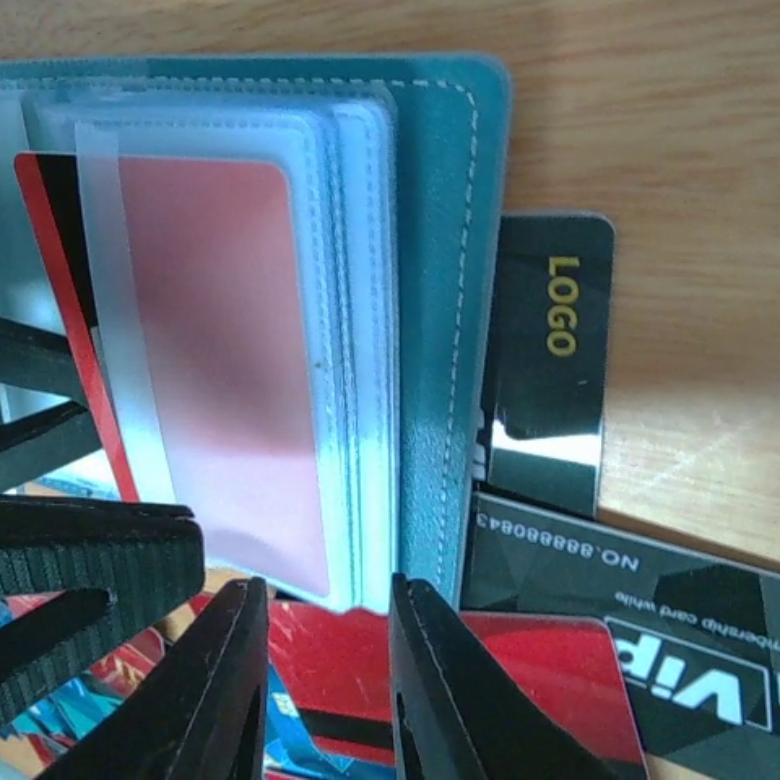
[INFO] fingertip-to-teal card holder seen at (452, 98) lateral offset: 15 millimetres right
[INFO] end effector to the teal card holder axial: 17 millimetres
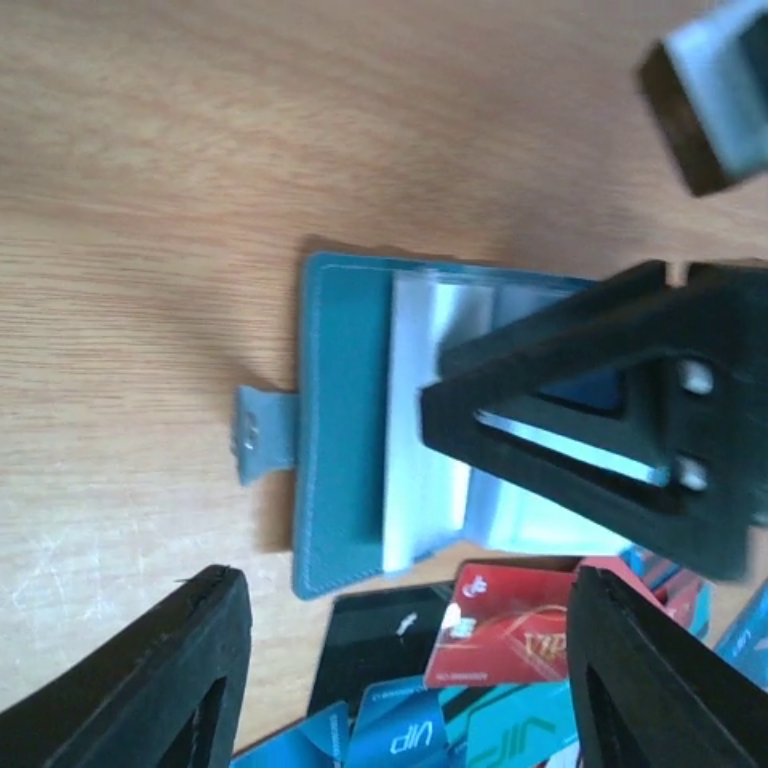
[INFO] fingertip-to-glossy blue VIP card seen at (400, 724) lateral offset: 4 millimetres left
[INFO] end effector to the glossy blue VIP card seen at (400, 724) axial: 94 millimetres
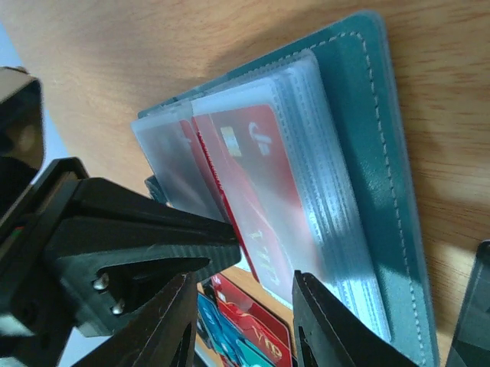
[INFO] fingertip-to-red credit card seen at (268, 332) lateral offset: 16 millimetres right
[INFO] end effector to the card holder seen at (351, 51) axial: 6 millimetres
